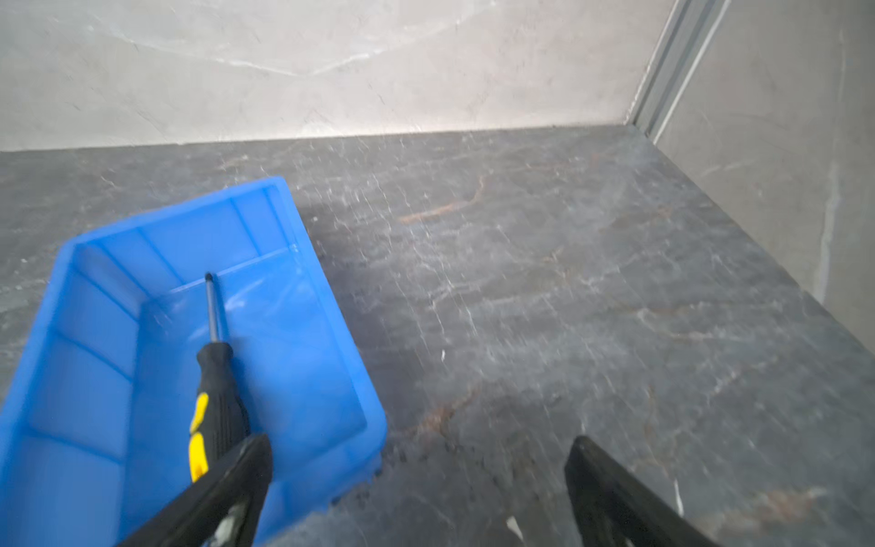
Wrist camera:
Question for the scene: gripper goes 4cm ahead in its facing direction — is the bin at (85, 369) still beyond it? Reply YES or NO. YES
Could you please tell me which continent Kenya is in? Kenya is in Africa.
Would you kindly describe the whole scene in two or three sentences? A blue plastic bin stands on the left of a dark grey surface with pale and brownish veins, and a screwdriver with a black and yellow handle lies inside it. The rest of the surface is mostly clear, with light grey marble-look walls behind and to the right. Two dark gripper fingers show at the bottom edge.
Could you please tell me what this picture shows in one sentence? A blue plastic bin with a black and yellow screwdriver inside it sits on a dark grey, marble-patterned surface.
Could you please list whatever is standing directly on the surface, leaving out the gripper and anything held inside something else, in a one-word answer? Bin
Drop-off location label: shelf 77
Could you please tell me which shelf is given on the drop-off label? Shelf 77
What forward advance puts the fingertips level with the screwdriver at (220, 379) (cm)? 6.4cm
